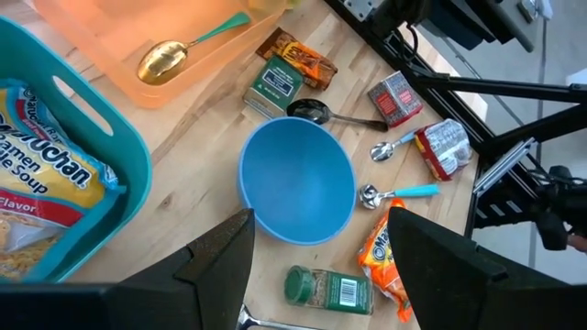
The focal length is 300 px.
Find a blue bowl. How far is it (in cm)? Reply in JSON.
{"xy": [298, 182], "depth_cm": 40.3}
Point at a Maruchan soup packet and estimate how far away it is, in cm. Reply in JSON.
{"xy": [41, 206], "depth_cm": 23.3}
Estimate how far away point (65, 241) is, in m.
0.25
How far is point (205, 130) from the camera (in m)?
0.38
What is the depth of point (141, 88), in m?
0.32
